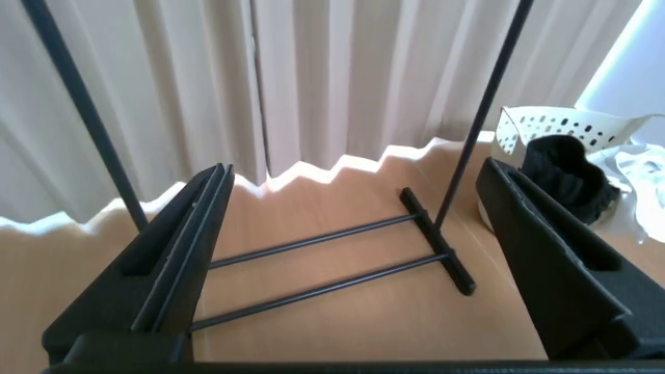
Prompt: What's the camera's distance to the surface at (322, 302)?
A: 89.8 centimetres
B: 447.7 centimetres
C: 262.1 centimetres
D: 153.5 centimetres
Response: A

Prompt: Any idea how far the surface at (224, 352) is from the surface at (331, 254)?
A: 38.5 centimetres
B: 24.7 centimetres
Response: A

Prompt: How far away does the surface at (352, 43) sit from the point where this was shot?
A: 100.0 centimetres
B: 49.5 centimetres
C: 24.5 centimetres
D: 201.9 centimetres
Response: A

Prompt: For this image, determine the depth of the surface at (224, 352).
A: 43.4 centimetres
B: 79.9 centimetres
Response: B

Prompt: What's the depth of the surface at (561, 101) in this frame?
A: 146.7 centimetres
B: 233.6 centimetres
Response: A

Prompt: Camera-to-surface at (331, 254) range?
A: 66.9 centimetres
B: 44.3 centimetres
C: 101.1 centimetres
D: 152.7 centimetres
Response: C

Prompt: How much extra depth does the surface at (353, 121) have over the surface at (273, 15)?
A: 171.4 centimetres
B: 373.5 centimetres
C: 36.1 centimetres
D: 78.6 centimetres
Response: C

